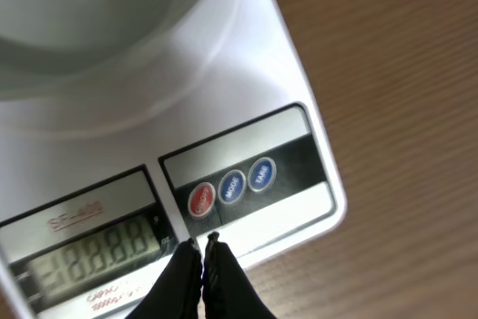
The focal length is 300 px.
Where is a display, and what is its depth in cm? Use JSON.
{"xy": [89, 253], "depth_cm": 12.3}
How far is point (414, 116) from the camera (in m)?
0.158
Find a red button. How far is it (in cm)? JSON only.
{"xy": [202, 200], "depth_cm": 12.8}
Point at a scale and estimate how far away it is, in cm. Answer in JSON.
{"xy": [277, 218], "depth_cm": 13.4}
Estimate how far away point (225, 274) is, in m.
0.071
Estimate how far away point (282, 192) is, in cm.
13.3
